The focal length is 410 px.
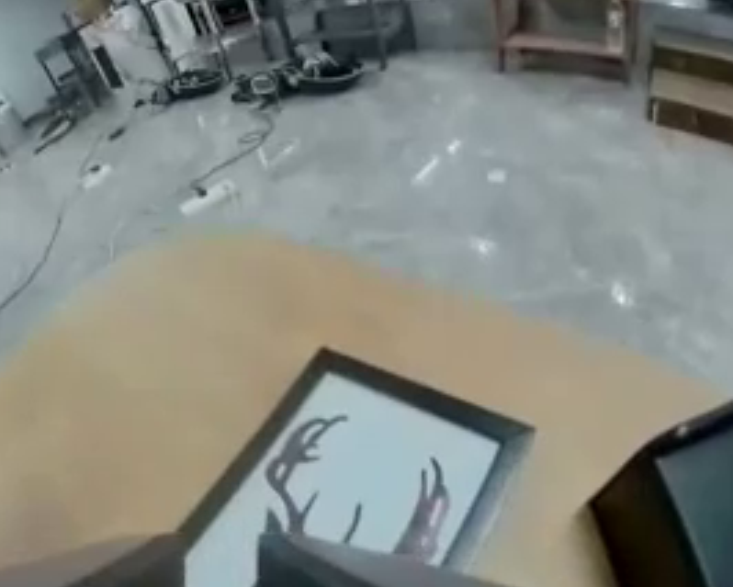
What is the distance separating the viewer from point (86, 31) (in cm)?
263.0

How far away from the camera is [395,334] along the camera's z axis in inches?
12.43

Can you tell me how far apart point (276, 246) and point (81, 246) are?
4.863ft

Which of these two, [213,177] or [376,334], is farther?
[213,177]

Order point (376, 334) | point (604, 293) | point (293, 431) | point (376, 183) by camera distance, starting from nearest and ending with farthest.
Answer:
point (293, 431) < point (376, 334) < point (604, 293) < point (376, 183)

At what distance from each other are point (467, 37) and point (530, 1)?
15.71 inches

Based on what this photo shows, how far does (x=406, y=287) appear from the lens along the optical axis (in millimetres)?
349

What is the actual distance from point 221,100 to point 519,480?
106.91 inches

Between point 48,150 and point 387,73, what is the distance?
2.87m

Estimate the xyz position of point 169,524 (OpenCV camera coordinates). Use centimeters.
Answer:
(-11.8, 15.1, 22.0)

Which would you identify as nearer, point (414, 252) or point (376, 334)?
point (376, 334)

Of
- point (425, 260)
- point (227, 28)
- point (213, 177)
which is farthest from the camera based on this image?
point (227, 28)

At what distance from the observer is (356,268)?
1.226 ft

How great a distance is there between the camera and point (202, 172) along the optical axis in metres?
1.67

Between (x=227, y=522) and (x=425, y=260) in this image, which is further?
(x=425, y=260)

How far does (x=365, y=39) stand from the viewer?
7.504 feet

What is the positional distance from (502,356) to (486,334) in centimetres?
2.1

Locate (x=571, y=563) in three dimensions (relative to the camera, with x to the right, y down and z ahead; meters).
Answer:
(0.116, 0.134, 0.196)

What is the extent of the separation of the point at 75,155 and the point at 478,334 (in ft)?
10.28

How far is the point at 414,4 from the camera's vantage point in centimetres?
220.7

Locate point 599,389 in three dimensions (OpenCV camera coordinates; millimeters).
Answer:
(152, 58, 265)

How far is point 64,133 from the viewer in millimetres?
3008

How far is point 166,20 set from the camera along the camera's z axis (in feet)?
9.38
